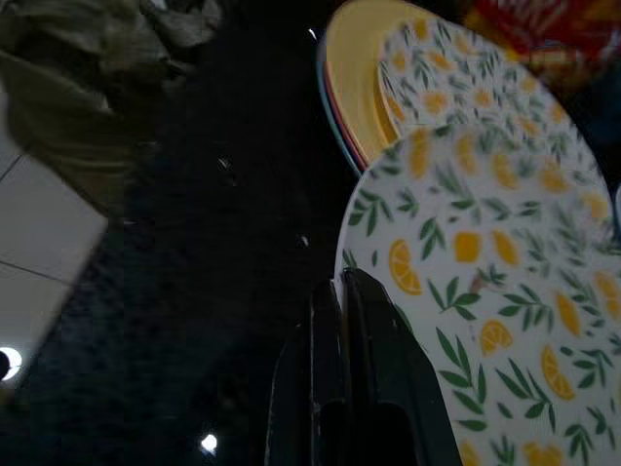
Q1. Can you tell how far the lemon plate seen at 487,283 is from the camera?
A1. About 17.2 cm

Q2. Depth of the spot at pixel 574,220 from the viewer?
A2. About 20.5 cm

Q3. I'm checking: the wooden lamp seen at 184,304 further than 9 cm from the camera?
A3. Can't see any wooden lamp

